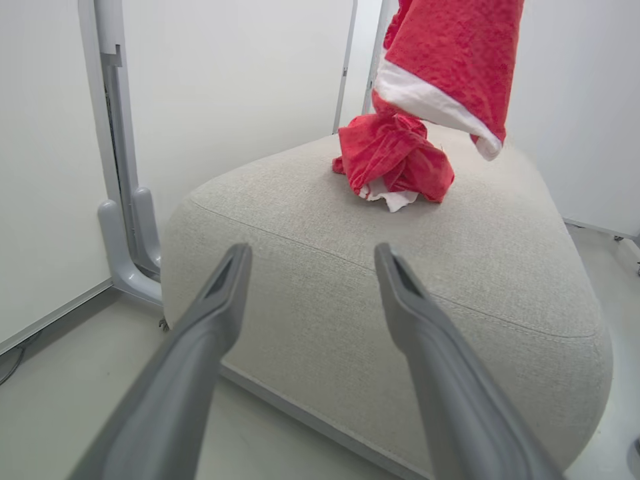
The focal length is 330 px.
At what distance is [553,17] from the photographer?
1020 millimetres

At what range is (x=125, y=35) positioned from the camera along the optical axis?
52.1 centimetres

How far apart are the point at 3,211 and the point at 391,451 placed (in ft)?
1.992

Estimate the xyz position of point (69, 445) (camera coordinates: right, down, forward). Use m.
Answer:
(-0.360, 0.296, 0.456)

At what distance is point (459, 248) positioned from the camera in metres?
0.353

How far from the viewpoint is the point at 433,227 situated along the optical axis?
1.238 ft

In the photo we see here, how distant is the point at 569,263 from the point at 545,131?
109.4 centimetres

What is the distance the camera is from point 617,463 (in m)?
0.526

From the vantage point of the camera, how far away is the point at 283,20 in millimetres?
900

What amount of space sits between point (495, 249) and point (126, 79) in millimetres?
634

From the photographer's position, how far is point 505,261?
1.122 feet

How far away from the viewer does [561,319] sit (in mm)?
296

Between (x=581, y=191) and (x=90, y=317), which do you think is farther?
(x=581, y=191)

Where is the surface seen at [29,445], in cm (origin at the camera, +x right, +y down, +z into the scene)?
(-41.5, 29.3, 44.8)

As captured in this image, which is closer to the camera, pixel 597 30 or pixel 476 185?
pixel 476 185

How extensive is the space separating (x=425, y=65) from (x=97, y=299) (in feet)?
2.545

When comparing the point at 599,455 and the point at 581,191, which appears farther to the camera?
the point at 581,191

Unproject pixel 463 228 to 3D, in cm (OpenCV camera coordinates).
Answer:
(17.0, -1.4, 38.4)

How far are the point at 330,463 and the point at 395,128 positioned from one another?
0.480 m

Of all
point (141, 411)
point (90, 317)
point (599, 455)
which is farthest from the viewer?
point (90, 317)

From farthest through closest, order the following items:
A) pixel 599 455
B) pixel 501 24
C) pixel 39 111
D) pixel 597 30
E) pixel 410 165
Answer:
pixel 597 30 → pixel 599 455 → pixel 39 111 → pixel 410 165 → pixel 501 24

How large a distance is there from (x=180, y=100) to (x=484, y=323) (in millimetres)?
687

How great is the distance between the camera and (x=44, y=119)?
45.5 cm
